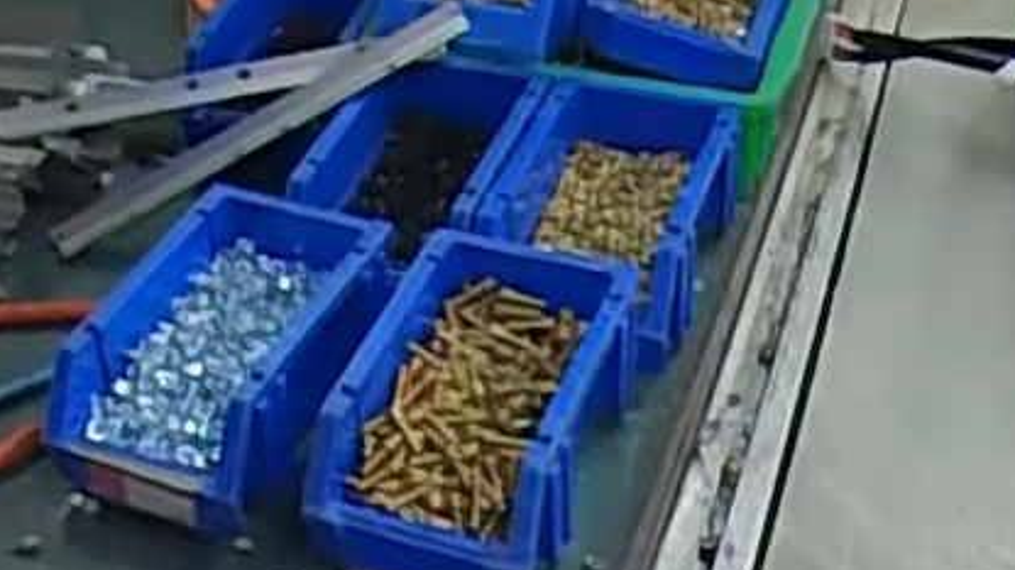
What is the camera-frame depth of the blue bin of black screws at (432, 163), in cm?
80.8
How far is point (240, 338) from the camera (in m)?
0.67
